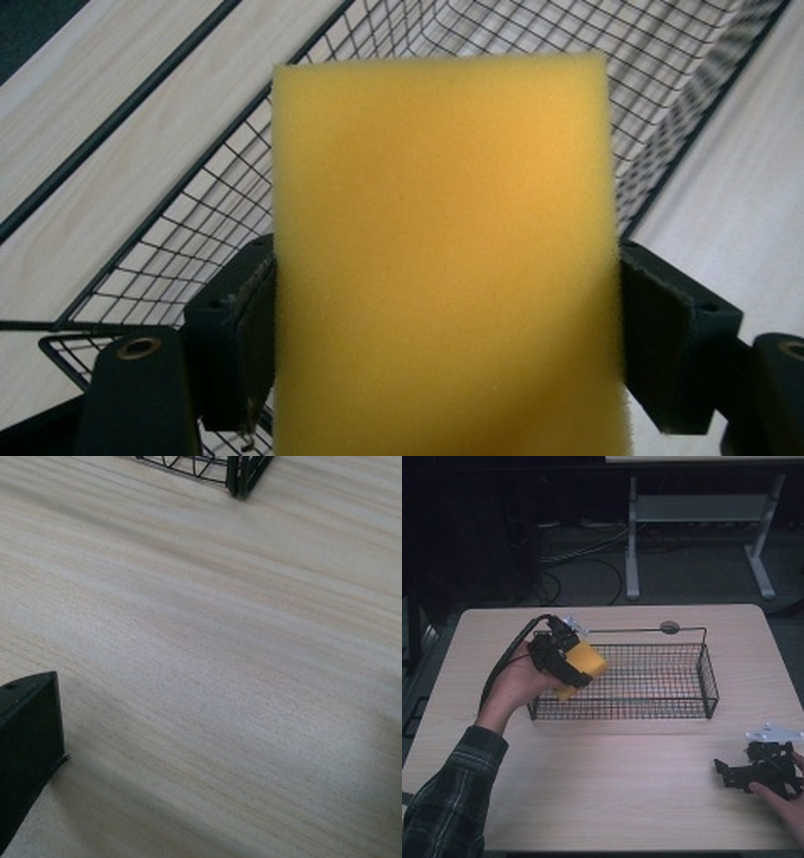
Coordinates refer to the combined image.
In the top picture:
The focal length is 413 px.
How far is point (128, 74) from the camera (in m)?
0.26
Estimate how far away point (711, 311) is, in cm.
6.6
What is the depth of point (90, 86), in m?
0.26
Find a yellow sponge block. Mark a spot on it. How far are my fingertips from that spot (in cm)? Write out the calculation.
Where the fingertips would meet: pixel (437, 255), depth ≈ 11.4 cm
Yellow sponge block: pixel (446, 257), depth ≈ 7.9 cm
Forward = object depth - fingertip depth = 7.9 - 11.4 = -3.5 cm
Right of the fingertips ≈ -0.1 cm
Down from the fingertips ≈ -0.2 cm
Total distance = √(forward² + right² + down²) = √((-3.5)² + (-0.1)² + (-0.2)²) = 3.5 cm
